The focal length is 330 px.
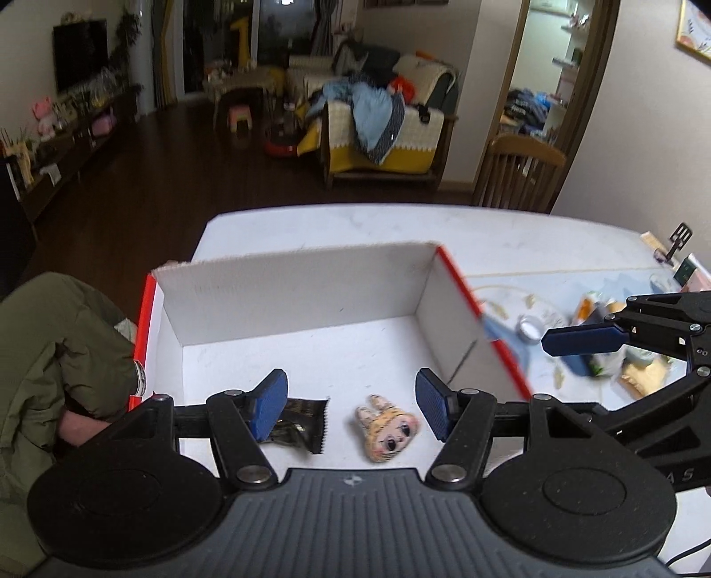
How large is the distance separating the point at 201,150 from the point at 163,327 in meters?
2.641

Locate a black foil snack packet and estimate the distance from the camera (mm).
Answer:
[302,423], 264 mm

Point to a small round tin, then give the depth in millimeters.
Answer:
(531,329), 412 millimeters

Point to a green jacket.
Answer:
(53, 356)

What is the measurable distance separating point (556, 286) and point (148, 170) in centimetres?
268.0

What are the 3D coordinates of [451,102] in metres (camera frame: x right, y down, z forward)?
(0.633, -1.244, 1.810)

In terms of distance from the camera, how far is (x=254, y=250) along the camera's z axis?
0.460 m

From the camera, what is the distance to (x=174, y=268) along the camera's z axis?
26.4 cm

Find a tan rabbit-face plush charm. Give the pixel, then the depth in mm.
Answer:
(387, 429), 269 mm

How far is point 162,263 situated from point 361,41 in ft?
11.839

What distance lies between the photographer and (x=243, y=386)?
314 mm

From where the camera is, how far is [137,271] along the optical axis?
1373 mm

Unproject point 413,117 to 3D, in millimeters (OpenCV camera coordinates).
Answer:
(349, -1034, 1702)

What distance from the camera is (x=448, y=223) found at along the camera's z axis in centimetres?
56.6

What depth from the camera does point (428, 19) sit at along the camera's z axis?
1857 millimetres

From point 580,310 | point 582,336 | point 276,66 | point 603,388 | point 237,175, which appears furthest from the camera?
point 276,66

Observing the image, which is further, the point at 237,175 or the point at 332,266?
the point at 237,175

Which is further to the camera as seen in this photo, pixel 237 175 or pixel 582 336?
pixel 237 175

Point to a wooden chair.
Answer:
[520,174]

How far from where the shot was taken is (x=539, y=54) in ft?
8.601

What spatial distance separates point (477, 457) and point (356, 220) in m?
0.499

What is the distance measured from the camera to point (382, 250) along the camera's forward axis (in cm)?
32.0
